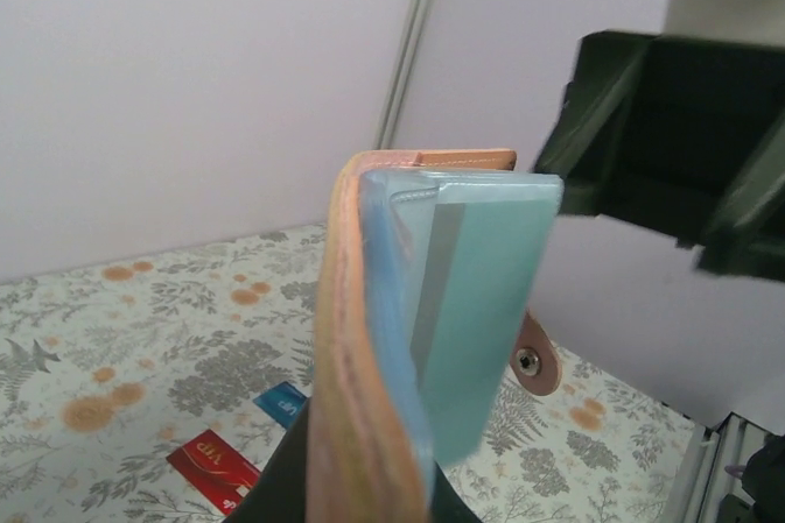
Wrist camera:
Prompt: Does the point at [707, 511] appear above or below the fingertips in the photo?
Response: Below.

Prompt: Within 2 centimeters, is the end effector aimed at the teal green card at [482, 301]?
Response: Nope.

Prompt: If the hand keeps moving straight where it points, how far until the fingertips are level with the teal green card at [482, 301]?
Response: Around 3.5 centimeters.

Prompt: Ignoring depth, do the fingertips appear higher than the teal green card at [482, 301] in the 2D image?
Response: Nope.

